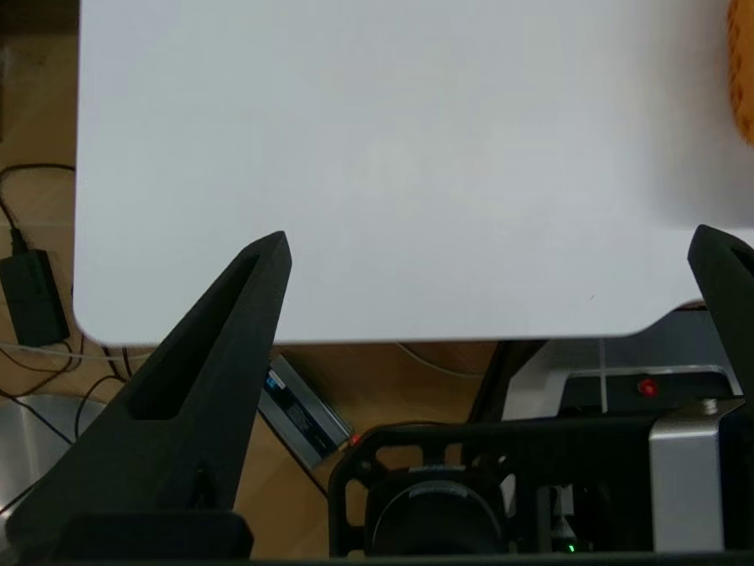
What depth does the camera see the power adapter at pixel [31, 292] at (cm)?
Roughly 105.1 centimetres.
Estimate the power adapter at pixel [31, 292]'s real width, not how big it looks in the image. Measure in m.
It's about 0.097 metres across.
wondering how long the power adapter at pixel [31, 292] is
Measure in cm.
Somewhere around 23.5 centimetres.
